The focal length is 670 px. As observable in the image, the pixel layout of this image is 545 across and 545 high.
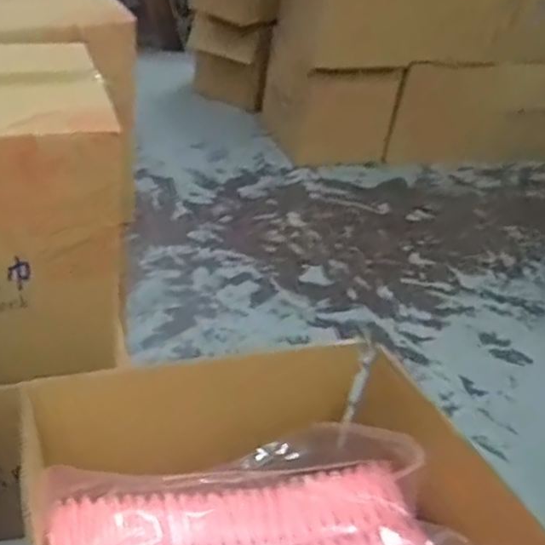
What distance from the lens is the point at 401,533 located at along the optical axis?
701mm

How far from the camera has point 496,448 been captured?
151.3 centimetres

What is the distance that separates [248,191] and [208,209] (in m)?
0.217

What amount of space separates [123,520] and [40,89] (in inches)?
24.24

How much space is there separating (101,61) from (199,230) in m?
0.996

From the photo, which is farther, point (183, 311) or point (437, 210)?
point (437, 210)

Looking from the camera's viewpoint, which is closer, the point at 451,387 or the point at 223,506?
the point at 223,506

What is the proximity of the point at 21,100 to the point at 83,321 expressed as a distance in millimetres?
325

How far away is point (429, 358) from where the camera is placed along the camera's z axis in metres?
1.731

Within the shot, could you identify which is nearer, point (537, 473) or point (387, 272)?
point (537, 473)

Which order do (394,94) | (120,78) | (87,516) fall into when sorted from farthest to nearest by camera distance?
(394,94), (120,78), (87,516)

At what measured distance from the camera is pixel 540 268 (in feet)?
6.817

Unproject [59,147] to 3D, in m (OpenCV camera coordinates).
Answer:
(-0.248, -0.144, 0.774)

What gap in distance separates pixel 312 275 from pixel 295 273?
0.046 meters

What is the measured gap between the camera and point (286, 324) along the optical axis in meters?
1.818

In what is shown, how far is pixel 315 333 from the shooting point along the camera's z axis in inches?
69.51

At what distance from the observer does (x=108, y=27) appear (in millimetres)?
1147

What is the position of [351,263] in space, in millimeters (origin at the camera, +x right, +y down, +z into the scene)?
(222, -19, 2035)

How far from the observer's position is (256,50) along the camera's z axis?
2.849m

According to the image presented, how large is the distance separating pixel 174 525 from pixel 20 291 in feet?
1.247

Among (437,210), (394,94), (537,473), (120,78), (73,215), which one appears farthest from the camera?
(394,94)

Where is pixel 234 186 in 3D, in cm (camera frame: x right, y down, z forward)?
(-14.3, -29.8, 245.2)

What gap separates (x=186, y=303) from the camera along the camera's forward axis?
182.2 cm
